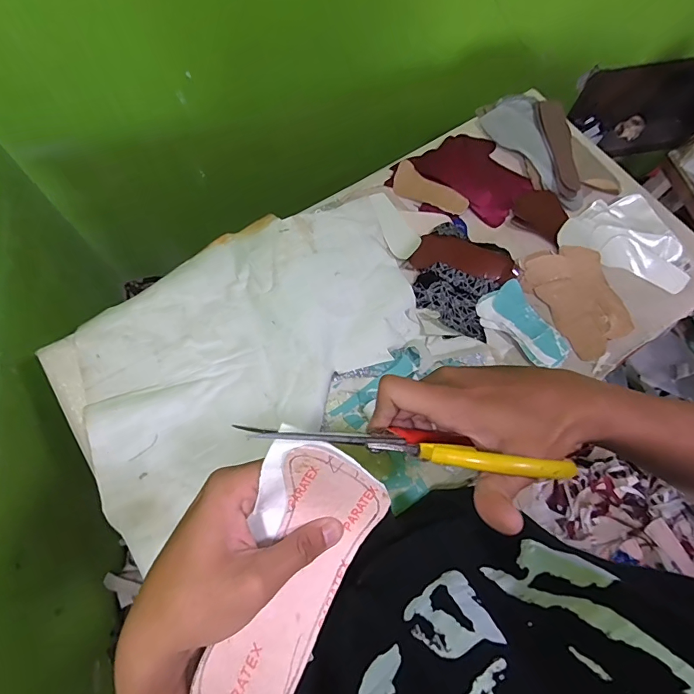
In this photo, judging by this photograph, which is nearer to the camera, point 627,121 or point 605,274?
point 605,274

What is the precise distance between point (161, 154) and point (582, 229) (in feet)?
3.474

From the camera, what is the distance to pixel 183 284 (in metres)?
0.812

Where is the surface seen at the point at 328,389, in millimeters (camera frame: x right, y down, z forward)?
(-33, 73, 742)

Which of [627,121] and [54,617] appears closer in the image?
[54,617]

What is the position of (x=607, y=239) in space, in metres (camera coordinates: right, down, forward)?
(0.517, -0.214, 0.851)

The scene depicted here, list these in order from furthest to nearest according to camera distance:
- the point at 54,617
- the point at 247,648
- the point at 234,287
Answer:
the point at 54,617
the point at 234,287
the point at 247,648

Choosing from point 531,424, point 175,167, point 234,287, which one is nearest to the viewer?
point 531,424

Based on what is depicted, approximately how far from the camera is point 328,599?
0.836 feet

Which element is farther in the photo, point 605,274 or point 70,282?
point 70,282

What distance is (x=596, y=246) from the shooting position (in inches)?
33.47

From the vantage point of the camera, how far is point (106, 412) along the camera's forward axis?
0.697 meters

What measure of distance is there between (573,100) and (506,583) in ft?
5.022

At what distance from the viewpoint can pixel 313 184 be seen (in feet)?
5.325

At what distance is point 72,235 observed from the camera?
129.2cm

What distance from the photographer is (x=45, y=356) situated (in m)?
0.747

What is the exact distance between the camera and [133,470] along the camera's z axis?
2.211ft

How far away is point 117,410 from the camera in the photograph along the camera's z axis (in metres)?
0.702

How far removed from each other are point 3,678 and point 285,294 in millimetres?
850

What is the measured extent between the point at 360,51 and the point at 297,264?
886 millimetres

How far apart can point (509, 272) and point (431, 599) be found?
63.9cm

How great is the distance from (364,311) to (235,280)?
24.8cm

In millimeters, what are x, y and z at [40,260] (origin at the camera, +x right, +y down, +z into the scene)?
(-799, -226, 1119)
